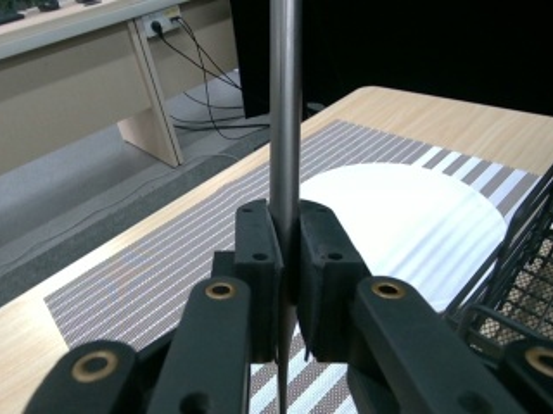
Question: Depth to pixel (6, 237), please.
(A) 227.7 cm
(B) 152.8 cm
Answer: B

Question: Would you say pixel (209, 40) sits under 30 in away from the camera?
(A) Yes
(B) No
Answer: B

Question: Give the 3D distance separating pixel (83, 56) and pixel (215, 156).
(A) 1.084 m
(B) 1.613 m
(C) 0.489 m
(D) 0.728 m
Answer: D

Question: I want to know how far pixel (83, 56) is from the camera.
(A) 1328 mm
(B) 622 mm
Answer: A

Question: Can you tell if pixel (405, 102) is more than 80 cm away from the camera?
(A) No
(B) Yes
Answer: A

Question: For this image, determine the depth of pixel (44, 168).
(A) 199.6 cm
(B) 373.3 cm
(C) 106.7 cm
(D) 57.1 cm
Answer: A

